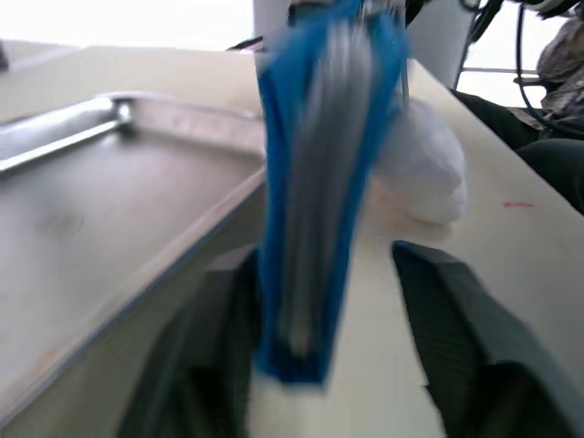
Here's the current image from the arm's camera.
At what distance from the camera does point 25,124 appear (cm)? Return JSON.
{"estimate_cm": 26.4}

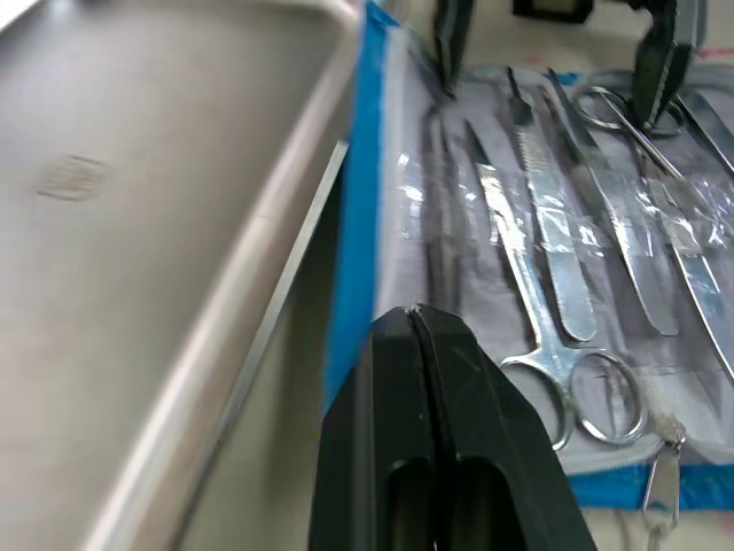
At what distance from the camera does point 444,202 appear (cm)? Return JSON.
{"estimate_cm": 14.2}

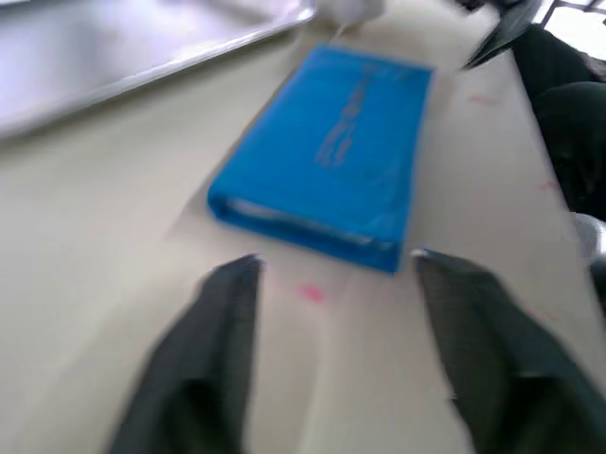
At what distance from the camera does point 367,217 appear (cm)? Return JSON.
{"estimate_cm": 15.8}

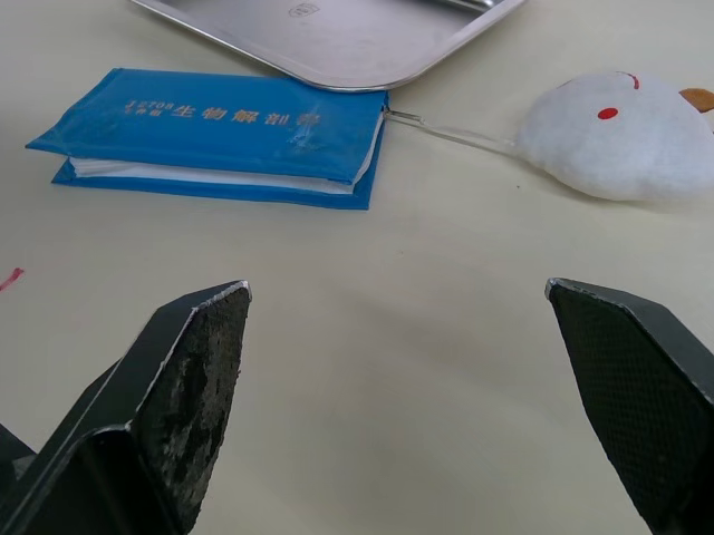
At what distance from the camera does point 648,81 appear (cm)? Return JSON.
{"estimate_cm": 20.2}

